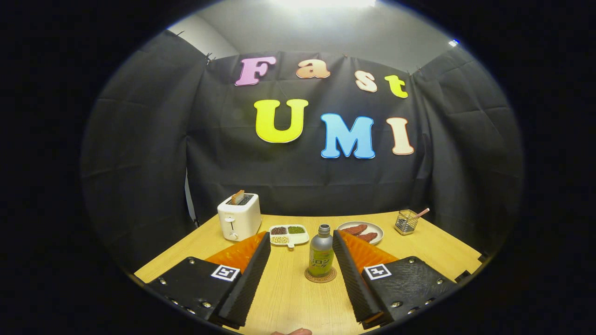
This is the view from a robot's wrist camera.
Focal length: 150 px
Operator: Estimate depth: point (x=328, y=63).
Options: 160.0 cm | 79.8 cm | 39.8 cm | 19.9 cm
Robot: 79.8 cm
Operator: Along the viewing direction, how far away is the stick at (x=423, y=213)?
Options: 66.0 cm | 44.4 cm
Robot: 44.4 cm
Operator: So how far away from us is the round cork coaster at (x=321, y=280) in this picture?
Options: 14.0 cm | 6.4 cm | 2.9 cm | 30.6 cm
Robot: 30.6 cm
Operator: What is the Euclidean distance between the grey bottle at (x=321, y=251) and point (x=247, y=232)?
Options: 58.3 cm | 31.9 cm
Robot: 31.9 cm
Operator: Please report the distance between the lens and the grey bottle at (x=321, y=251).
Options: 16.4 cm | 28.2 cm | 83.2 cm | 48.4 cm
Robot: 28.2 cm
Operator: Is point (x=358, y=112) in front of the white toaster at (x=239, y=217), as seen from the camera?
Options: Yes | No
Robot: No
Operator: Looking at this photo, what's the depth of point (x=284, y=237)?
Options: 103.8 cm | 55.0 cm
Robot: 55.0 cm
